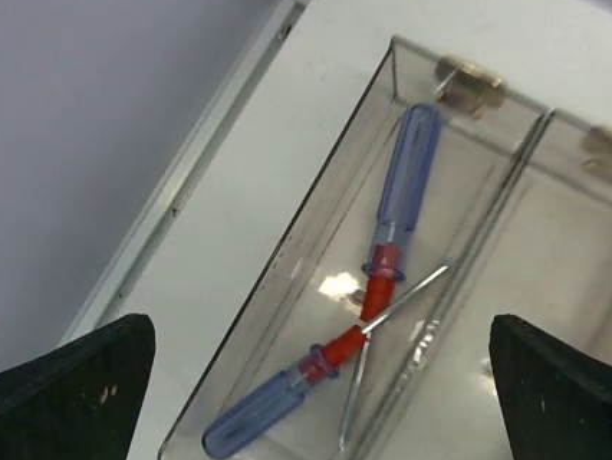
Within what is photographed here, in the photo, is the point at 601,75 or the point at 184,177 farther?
the point at 184,177

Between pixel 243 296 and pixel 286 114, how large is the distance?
0.109 meters

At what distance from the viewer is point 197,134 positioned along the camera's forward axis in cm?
35.5

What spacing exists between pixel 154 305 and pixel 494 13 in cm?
25.7

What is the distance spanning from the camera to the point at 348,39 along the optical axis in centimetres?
33.5

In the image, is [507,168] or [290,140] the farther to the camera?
[290,140]

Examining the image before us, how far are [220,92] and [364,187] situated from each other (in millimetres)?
117

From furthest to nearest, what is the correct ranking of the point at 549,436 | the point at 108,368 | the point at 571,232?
the point at 571,232 > the point at 108,368 > the point at 549,436

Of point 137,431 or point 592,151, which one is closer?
point 592,151

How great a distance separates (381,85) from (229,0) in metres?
0.113

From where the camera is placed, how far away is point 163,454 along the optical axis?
0.307 metres

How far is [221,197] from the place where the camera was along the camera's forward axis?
0.331 meters

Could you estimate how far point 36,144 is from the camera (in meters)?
0.282

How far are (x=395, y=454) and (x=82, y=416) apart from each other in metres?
0.208

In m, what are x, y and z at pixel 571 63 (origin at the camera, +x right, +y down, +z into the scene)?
(0.147, -0.092, 0.307)

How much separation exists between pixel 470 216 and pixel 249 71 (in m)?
0.165

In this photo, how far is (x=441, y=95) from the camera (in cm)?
28.6

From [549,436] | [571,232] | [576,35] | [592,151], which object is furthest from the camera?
[576,35]

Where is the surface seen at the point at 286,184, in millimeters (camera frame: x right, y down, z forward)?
(-11, -25, 323)

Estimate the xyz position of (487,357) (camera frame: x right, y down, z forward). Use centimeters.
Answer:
(9.4, 6.6, 28.1)

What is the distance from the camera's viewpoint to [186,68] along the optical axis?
1.142ft

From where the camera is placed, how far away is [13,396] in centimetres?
9.2

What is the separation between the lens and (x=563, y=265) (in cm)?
28.4
